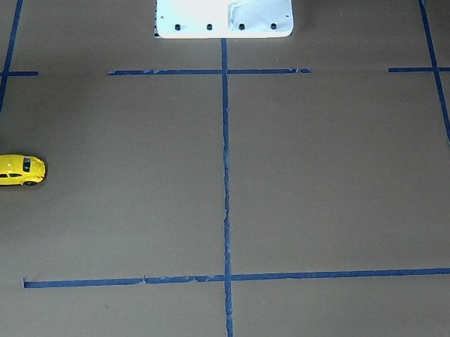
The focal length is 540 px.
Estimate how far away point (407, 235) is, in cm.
87.7
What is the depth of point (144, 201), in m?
0.880
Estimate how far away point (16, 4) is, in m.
1.038
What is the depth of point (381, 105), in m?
0.977
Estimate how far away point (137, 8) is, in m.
1.050
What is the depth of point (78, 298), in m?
0.812
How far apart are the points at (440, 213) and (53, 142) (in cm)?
66.6
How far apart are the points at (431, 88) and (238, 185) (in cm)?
41.8
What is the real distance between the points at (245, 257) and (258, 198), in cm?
10.6
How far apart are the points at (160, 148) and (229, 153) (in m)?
0.119
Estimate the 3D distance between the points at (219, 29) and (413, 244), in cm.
53.8
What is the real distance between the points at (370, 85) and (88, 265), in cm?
59.2
